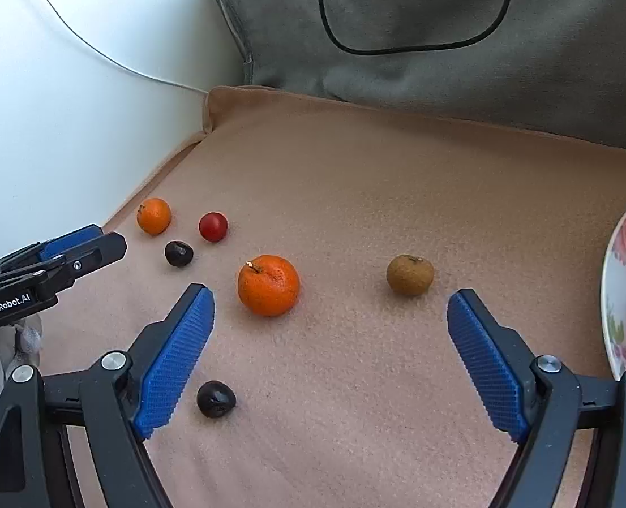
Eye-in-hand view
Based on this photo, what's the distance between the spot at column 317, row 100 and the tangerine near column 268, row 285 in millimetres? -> about 228 millimetres
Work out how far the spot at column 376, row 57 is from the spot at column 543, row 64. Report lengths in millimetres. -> about 154 millimetres
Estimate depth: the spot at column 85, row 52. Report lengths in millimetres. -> about 262 millimetres
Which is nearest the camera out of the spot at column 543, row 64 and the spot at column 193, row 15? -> the spot at column 543, row 64
